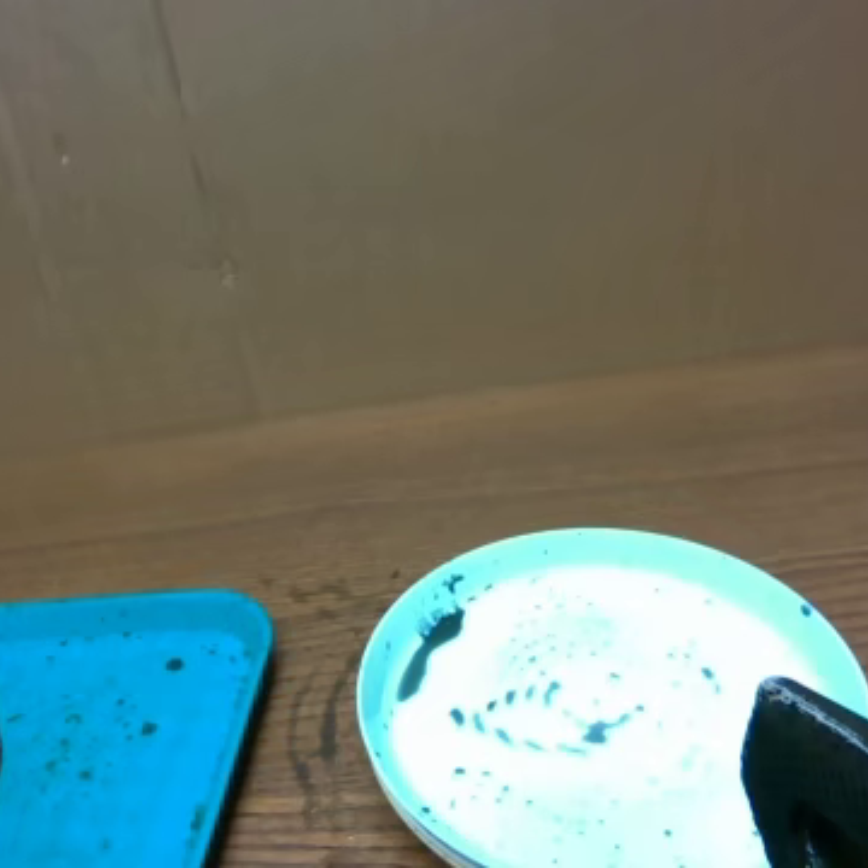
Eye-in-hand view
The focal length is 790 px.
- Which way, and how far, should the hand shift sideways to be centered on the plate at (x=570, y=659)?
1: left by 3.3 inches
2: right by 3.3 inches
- 2: right by 3.3 inches
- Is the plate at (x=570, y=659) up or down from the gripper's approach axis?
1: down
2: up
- 1: down
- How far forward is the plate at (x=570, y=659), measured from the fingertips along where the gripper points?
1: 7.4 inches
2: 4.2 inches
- 1: 7.4 inches
